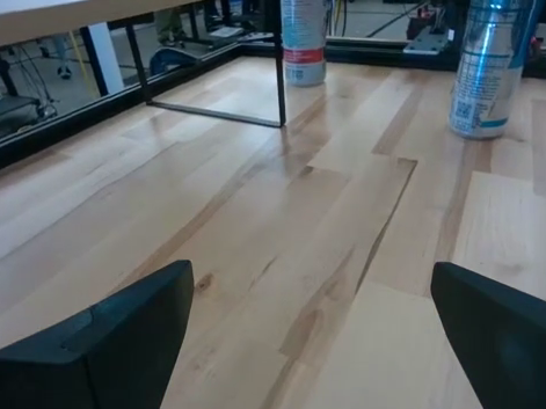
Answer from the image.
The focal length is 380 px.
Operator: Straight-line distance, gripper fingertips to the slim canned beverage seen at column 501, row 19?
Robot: Around 30.5 cm.
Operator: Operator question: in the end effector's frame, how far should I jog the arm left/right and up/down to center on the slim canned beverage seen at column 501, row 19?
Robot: Right 16.6 cm, up 9.9 cm.
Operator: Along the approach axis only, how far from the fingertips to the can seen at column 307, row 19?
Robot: Around 41.5 cm.
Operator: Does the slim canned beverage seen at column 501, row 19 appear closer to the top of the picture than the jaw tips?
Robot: Yes.
